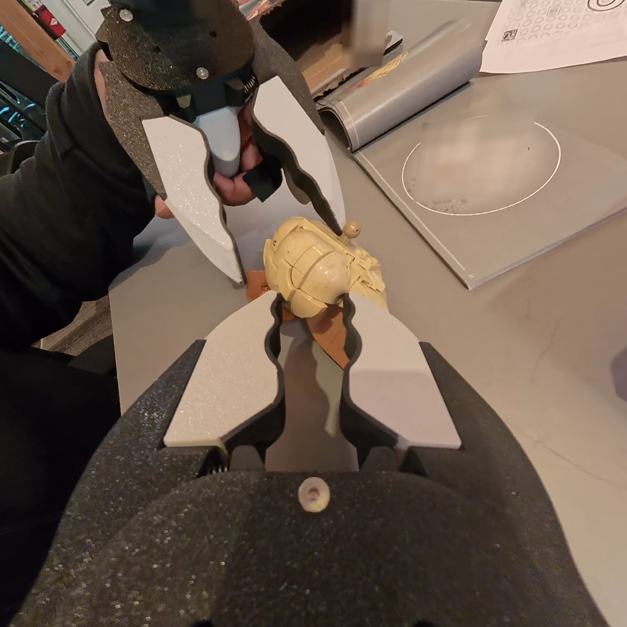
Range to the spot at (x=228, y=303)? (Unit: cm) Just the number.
24.8

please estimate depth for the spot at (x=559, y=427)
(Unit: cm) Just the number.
13.0

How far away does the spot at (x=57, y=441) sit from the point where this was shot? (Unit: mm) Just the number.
210

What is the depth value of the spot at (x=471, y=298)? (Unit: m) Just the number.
0.171

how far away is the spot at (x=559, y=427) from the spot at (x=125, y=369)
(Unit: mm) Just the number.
331

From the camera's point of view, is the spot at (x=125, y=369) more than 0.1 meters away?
Yes.

